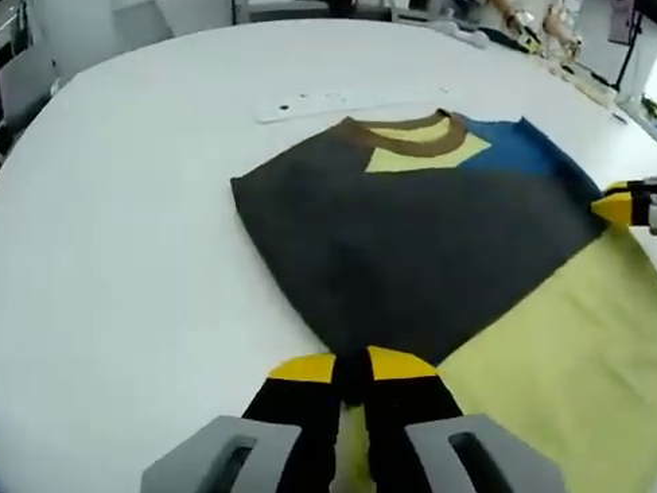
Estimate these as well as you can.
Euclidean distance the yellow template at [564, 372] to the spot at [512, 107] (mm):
407
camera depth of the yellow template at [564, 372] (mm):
114
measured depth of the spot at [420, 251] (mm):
158
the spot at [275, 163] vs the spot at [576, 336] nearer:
spot at [576, 336]
